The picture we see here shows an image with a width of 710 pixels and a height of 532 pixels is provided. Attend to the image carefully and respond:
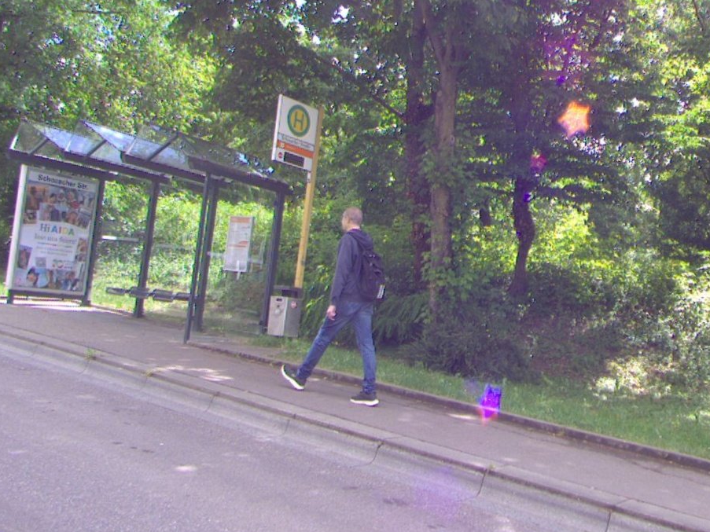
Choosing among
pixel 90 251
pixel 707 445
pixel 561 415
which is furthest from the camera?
pixel 90 251

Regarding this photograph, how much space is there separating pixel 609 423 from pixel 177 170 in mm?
7672

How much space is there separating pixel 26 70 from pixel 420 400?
13.8 metres

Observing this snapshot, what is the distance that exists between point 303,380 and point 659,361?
21.7 ft

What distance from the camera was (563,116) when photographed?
13.4m

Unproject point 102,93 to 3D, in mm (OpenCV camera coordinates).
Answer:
(-6649, -4506, 22885)

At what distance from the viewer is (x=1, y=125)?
20.2 m

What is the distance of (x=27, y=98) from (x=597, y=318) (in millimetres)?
12174

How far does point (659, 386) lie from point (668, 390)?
0.23 metres

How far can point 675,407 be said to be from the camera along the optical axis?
1002 centimetres

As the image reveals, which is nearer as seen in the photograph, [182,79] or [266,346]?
[266,346]

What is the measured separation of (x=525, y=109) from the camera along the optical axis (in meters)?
13.5

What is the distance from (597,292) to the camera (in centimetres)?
1506

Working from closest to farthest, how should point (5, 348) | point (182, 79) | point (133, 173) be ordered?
point (5, 348) < point (133, 173) < point (182, 79)

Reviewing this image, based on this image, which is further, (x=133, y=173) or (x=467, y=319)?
(x=133, y=173)

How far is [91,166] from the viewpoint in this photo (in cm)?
1318

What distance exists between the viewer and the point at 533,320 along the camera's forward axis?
14.3m

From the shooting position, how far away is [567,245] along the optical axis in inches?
731

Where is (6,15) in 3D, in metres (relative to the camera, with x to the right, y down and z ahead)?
(-7.72, -5.49, 19.62)

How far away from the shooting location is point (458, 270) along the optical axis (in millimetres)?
11252

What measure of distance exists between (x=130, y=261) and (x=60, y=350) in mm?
13259

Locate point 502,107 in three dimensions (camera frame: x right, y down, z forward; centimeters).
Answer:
(277, -285, 1426)

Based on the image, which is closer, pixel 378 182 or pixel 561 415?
pixel 561 415
